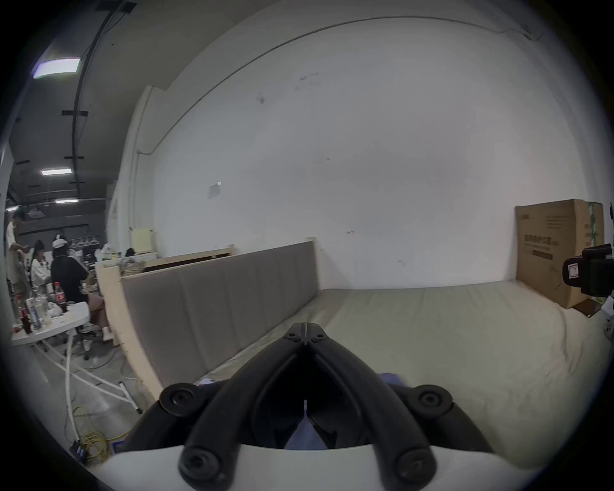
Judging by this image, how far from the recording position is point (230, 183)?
1625 millimetres

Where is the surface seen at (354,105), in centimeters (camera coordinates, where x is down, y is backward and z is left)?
(-104.8, -106.6, -35.0)

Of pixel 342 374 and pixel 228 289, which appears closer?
pixel 342 374

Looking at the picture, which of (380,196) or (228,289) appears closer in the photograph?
(228,289)

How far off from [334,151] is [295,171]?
13.50 inches

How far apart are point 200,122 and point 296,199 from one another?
76.94 inches

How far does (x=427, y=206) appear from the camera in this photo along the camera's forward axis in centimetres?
96.8

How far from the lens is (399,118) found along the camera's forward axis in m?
0.948

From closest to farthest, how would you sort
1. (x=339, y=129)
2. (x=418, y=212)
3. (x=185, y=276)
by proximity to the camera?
(x=185, y=276) < (x=418, y=212) < (x=339, y=129)

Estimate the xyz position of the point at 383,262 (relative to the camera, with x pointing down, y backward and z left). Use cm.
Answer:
(11.0, -112.8, -50.4)

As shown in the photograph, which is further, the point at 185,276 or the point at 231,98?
the point at 231,98

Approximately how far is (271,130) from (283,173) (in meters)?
0.457

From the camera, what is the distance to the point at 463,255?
88.6 cm

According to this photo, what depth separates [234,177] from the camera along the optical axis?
62.81 inches

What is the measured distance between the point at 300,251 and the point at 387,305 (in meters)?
0.571

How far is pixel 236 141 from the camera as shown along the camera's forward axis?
5.109 feet

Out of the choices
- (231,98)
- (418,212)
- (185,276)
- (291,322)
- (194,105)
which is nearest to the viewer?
(185,276)

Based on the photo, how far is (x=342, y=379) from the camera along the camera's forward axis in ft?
0.190

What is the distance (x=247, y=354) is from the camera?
55.1cm

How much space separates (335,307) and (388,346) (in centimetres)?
42.5

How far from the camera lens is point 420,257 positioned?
3.345 feet

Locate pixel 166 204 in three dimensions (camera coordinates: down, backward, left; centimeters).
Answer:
(-66.2, -224.5, 221.2)

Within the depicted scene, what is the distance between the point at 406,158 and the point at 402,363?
114.3cm
